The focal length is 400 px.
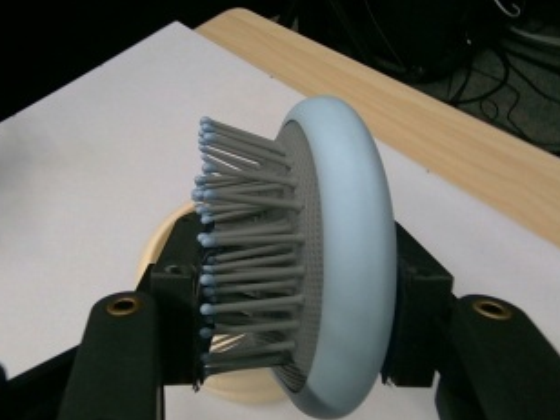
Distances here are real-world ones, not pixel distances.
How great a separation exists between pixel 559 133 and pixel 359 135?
4.683ft

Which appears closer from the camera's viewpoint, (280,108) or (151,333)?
(151,333)

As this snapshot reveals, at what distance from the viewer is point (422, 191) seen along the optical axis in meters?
0.325

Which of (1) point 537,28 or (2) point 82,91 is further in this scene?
(1) point 537,28

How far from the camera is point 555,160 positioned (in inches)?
14.00

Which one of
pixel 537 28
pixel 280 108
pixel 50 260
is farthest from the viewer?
pixel 537 28

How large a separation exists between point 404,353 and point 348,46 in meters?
1.496

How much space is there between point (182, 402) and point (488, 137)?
1.122 feet

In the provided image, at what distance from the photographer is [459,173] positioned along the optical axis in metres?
0.359

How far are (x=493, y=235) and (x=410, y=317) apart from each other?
25.3 cm

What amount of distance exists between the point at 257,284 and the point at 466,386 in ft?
0.131

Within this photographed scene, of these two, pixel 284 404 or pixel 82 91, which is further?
pixel 82 91

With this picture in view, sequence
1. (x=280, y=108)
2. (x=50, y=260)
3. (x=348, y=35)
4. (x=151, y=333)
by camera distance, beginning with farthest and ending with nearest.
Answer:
(x=348, y=35) → (x=280, y=108) → (x=50, y=260) → (x=151, y=333)

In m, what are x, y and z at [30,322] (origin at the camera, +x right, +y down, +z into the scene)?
(-0.197, 0.089, 0.293)

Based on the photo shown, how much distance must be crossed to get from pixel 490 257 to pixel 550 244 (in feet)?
0.135

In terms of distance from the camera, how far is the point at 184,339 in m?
0.074

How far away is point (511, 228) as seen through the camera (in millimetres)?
298

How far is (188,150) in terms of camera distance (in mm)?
385

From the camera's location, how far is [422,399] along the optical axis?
0.784ft

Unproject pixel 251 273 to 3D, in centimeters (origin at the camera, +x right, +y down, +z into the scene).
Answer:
(-0.6, 1.3, 8.1)

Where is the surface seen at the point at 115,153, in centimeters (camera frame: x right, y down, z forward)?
(-17.1, -5.9, 39.6)

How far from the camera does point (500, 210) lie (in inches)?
13.12

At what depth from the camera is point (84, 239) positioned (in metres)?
0.335
